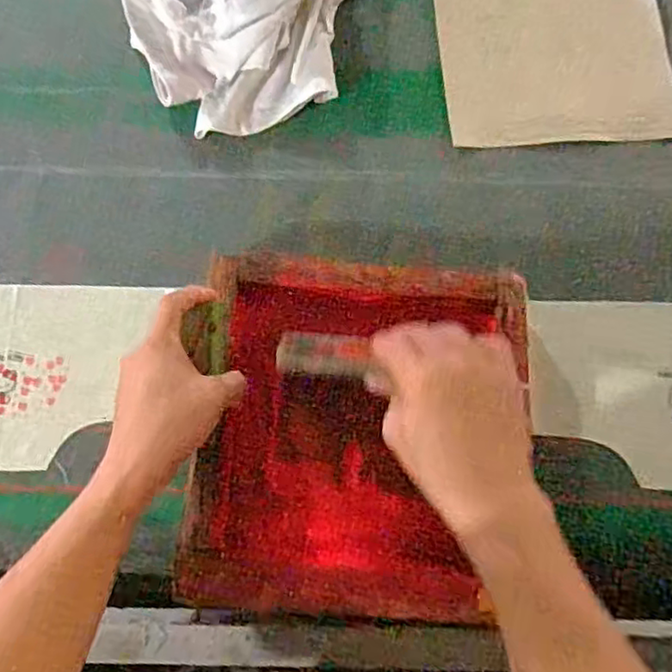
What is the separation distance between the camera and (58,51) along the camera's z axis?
1.981 feet

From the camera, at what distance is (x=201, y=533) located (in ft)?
1.64

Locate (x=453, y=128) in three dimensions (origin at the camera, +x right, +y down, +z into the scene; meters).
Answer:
(0.109, -0.193, 0.607)

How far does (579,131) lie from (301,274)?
0.30 m

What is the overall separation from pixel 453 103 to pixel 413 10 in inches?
4.60

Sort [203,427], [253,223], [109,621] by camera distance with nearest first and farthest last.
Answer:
1. [203,427]
2. [109,621]
3. [253,223]

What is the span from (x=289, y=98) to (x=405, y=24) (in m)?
0.15

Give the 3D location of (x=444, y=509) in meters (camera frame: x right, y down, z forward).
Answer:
(0.064, 0.102, 0.406)

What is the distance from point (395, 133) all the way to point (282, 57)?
0.419 feet

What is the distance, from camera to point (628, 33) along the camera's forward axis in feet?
2.08

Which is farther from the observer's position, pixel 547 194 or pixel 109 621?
pixel 547 194

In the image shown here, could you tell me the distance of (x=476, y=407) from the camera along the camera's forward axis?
1.314 ft

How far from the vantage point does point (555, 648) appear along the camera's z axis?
39.2cm

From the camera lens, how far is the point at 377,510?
1.745 ft

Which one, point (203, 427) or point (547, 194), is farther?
point (547, 194)

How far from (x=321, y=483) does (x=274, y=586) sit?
0.274ft

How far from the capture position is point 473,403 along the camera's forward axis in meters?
0.40

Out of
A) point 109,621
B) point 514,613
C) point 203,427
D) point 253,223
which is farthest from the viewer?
point 253,223

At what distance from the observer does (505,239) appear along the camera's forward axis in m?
0.60

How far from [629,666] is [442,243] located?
0.32 meters

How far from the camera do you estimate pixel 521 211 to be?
1.983 feet

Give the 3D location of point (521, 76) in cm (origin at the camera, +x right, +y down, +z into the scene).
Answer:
(17.7, -24.8, 62.4)
